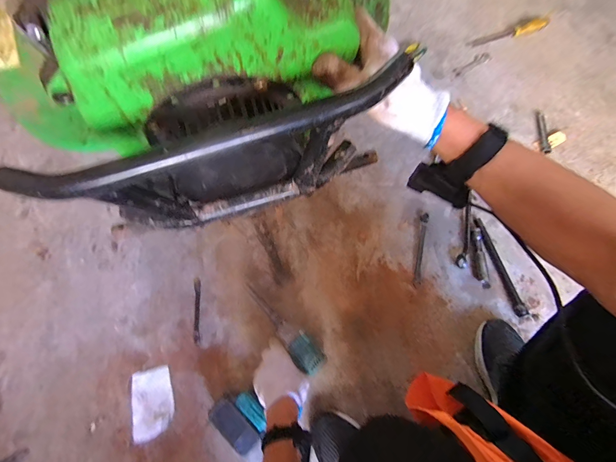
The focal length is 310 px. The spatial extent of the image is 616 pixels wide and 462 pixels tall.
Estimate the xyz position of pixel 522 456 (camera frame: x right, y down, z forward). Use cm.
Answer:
(28.3, 29.8, 40.8)

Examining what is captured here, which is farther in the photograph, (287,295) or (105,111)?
(287,295)

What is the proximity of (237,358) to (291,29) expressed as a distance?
2.159ft

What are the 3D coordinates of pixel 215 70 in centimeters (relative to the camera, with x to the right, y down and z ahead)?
(-7.9, -13.7, 26.3)

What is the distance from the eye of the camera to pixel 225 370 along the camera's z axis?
693mm

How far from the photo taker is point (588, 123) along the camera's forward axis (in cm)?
98.3

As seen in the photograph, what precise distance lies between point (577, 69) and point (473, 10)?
0.43 metres

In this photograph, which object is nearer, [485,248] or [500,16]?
[485,248]

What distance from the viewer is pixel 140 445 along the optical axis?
634mm

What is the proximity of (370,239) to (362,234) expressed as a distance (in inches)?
0.96

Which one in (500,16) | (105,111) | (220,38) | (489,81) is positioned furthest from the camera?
(500,16)

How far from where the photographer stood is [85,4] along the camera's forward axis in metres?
0.22

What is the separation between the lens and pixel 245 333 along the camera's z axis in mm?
721

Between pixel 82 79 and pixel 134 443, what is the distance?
69.8 cm

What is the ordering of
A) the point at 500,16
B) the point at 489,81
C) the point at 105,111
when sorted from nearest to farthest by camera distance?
the point at 105,111
the point at 489,81
the point at 500,16

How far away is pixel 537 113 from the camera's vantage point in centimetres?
100.2

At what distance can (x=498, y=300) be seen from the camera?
2.477 ft

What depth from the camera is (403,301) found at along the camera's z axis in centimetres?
75.5

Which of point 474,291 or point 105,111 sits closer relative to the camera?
point 105,111

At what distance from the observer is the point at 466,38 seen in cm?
118.4

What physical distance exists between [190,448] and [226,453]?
0.252 ft

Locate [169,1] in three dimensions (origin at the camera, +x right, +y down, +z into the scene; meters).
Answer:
(-0.098, -0.162, 0.218)

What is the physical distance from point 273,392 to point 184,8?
0.59m
